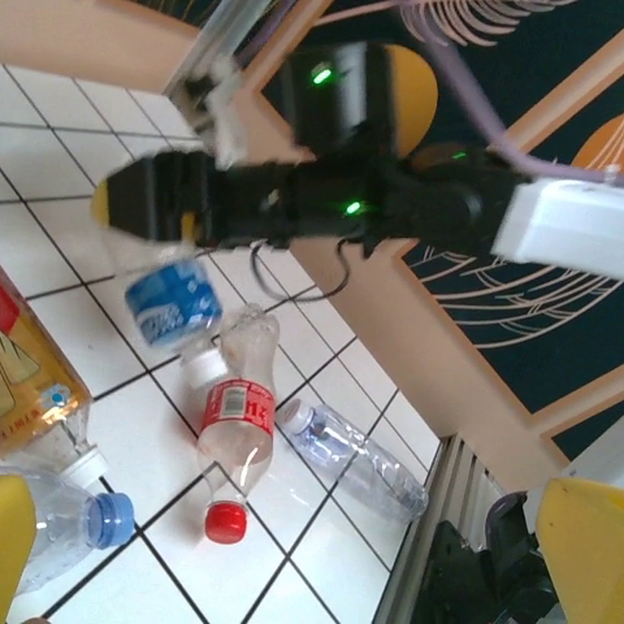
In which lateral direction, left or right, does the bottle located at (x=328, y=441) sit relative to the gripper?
Going by the photo, right.
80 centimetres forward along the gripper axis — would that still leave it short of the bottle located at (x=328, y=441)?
no
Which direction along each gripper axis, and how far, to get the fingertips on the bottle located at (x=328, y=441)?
Shift 4.6 centimetres right, 26.5 centimetres down and 33.1 centimetres forward.
